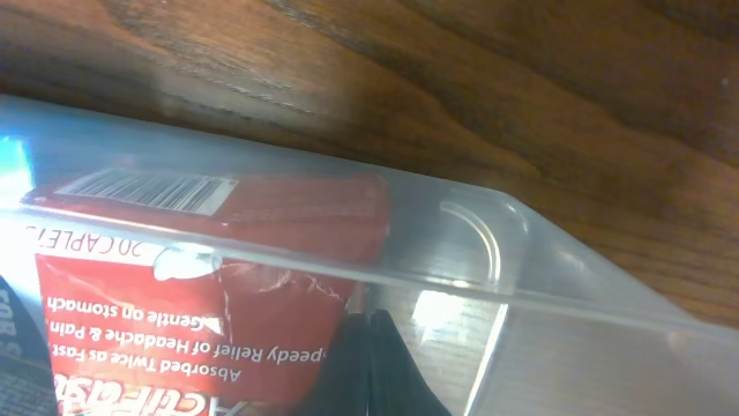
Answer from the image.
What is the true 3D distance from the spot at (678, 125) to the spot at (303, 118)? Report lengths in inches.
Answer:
The vector from the spot at (678, 125) to the spot at (303, 118) has a length of 4.0 inches.
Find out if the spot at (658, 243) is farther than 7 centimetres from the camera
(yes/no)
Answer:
yes
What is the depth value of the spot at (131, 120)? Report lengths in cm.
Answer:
The camera sees the spot at (131, 120) at a depth of 9.8 centimetres.
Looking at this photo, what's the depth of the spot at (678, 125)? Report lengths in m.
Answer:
From where the picture was taken, the spot at (678, 125) is about 0.100 metres away.
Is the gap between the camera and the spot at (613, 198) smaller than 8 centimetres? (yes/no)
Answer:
no
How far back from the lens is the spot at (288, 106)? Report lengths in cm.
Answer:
Looking through the camera, the spot at (288, 106) is about 9.8 centimetres away.
